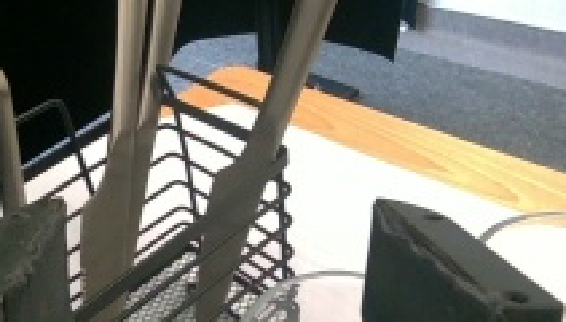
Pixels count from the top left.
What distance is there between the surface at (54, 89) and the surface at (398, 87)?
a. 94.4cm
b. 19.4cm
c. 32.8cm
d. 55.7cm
a
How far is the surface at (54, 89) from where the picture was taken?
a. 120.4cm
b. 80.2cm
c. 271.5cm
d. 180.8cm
a
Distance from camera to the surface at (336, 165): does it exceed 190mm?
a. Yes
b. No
a
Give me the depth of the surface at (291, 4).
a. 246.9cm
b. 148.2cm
b
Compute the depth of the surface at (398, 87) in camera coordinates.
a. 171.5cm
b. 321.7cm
a
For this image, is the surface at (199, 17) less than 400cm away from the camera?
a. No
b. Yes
b
